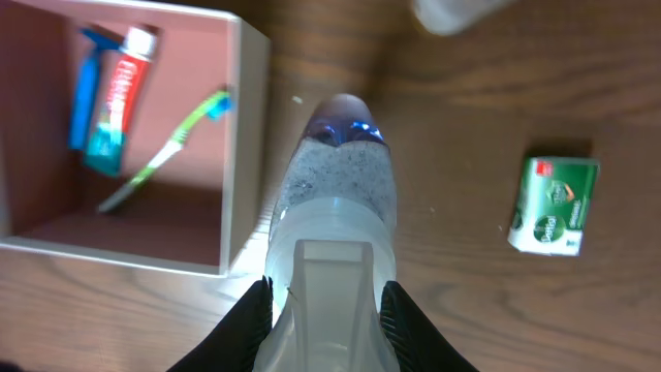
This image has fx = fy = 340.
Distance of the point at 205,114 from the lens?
Around 31.7 cm.

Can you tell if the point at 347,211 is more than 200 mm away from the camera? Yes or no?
no

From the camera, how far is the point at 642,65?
It's 28.5 cm away.

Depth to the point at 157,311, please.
Its depth is about 38.1 cm.

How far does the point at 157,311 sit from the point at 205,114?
~23.5 cm

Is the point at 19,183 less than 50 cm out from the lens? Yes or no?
yes

